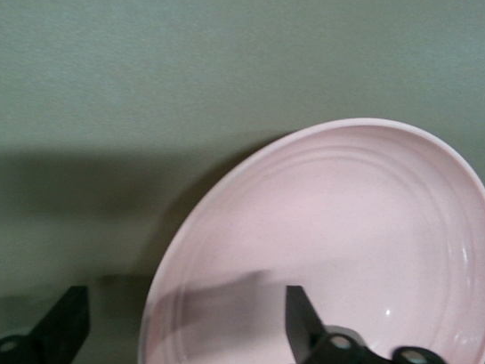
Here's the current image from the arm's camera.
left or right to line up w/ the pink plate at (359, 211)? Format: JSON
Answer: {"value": "right"}
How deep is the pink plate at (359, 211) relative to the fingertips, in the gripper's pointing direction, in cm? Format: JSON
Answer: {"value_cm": 2.3}
